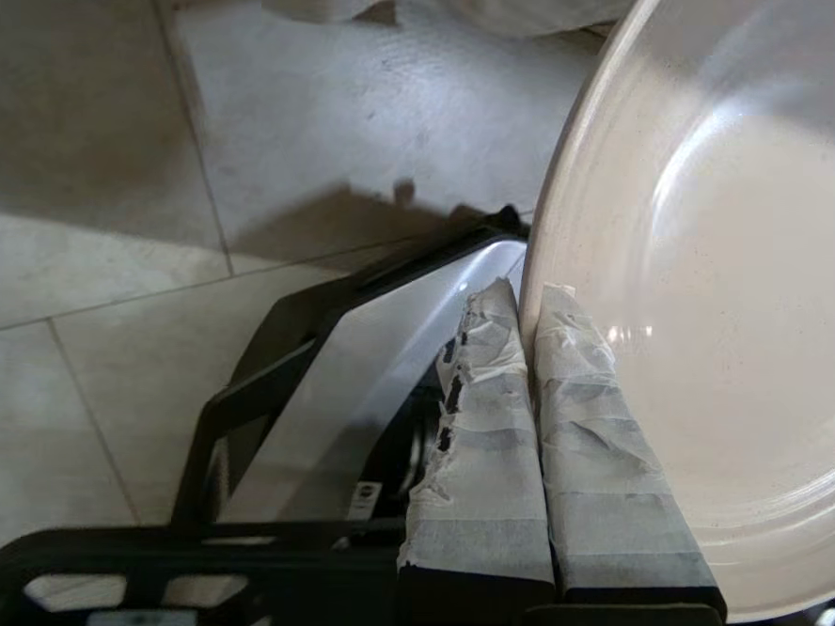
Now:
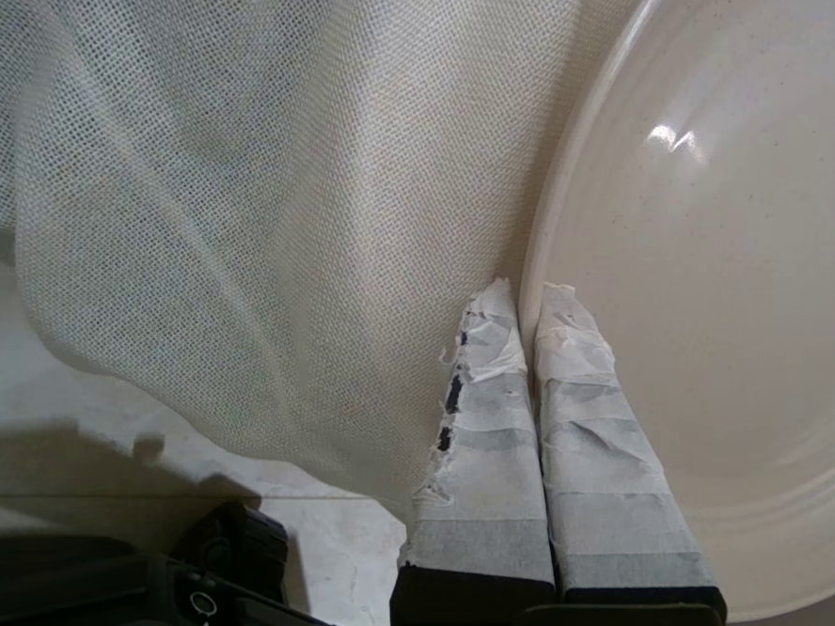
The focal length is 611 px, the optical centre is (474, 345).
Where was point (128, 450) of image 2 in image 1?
[390, 198]
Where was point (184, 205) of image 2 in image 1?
out of view
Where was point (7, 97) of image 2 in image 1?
out of view
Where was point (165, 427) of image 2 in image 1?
[413, 169]
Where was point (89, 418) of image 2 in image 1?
[357, 175]
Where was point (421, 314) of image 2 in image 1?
out of view
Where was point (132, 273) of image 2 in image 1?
out of view
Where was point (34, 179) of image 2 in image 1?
out of view
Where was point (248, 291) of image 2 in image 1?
out of view
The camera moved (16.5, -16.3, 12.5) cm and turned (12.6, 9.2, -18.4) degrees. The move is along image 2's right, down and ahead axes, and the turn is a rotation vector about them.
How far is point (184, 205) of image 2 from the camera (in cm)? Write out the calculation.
In image 1: out of view, so can't triangulate
Estimated depth ≈ 11.2 cm
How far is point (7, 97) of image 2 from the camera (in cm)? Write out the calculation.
In image 1: out of view, so can't triangulate
Estimated depth ≈ 9.8 cm
